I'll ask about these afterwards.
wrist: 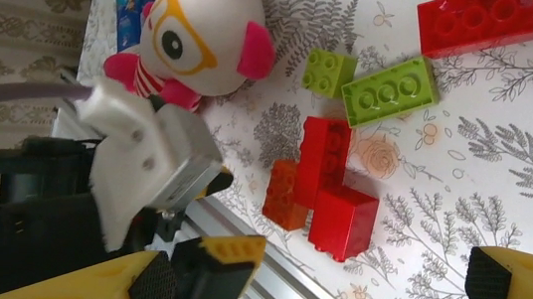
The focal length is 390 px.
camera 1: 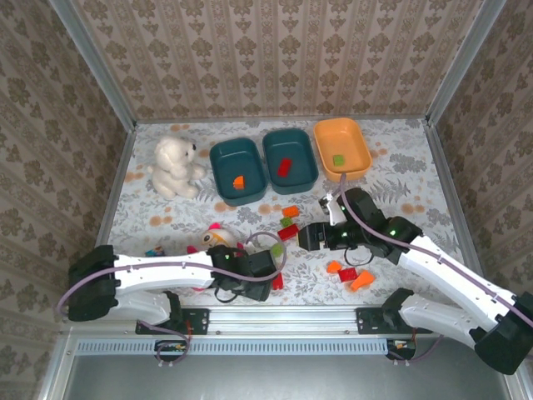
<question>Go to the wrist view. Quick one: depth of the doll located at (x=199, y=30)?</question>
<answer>28.8 centimetres</answer>
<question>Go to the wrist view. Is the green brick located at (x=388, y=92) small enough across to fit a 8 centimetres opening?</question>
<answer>yes</answer>
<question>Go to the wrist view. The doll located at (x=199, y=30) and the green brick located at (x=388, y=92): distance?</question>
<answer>14.6 centimetres</answer>
